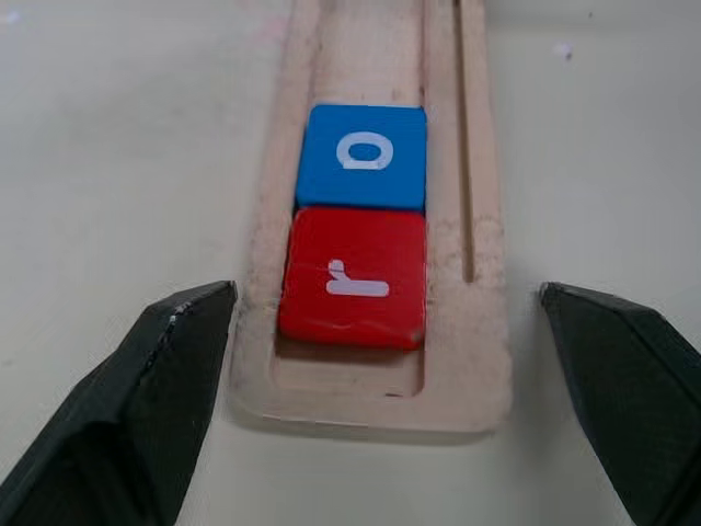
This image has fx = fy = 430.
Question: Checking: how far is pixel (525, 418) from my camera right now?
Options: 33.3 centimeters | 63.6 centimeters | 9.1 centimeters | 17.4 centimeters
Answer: 9.1 centimeters

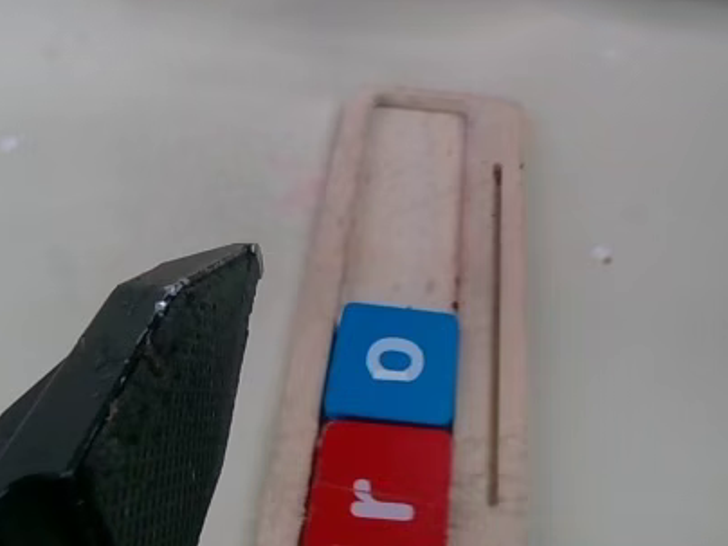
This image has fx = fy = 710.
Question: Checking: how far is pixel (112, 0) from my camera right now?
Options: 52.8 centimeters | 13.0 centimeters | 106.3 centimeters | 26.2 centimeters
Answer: 26.2 centimeters

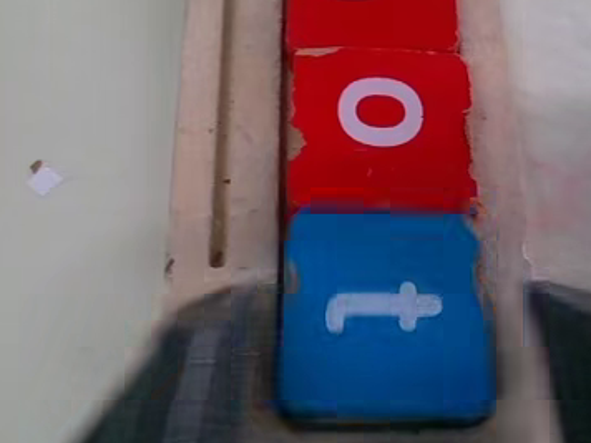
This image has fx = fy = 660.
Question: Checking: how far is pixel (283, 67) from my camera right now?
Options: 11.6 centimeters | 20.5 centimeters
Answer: 11.6 centimeters

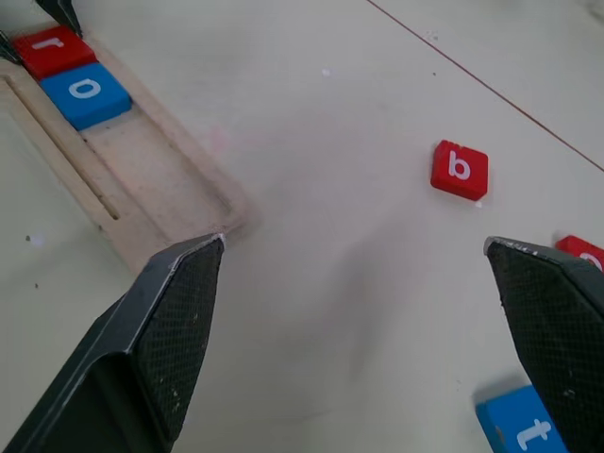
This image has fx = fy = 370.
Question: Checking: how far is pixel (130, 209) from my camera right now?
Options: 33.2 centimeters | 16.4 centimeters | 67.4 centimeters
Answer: 16.4 centimeters

